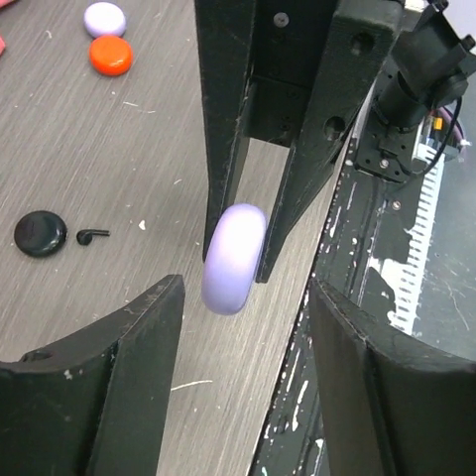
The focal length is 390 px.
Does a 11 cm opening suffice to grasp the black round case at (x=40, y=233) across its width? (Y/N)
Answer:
Y
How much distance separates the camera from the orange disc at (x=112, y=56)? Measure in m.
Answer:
Approx. 0.453 m
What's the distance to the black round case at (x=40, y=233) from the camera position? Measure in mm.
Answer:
Approx. 382 mm
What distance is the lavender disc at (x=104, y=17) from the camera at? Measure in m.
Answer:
Approx. 0.465 m
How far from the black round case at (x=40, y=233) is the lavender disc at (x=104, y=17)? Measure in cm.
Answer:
Approx. 27.7 cm
